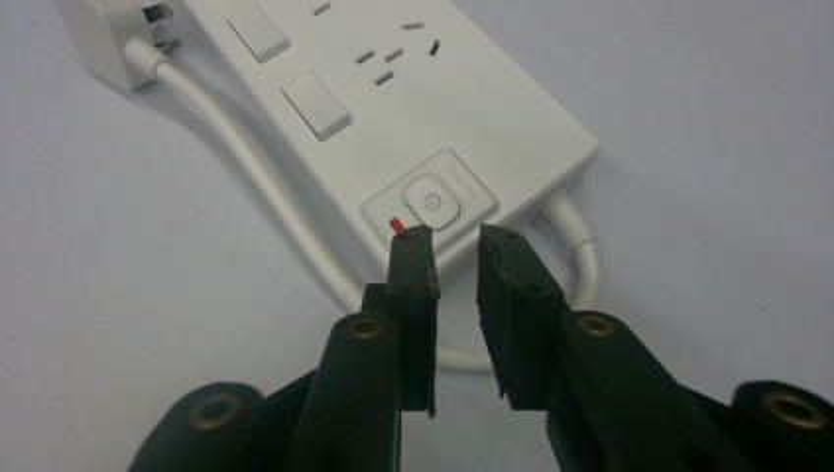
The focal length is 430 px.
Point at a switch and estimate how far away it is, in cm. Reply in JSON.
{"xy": [262, 36], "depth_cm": 16.6}
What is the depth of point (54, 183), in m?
0.180
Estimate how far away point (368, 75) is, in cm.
15.7
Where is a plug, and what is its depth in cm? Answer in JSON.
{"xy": [103, 22], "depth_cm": 16.3}
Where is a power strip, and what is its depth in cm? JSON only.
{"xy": [433, 138], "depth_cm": 14.6}
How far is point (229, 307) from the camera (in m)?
0.157
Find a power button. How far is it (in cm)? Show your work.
Pixel: (433, 203)
Endpoints: (415, 181), (448, 223)
Apparent size = √((448 − 415)² + (223 − 181)²) = 53 px
True size ≈ 1.8 cm
Depth = focal length × true size / apparent size = 430 × 1.8 / 53 = 14.6 cm
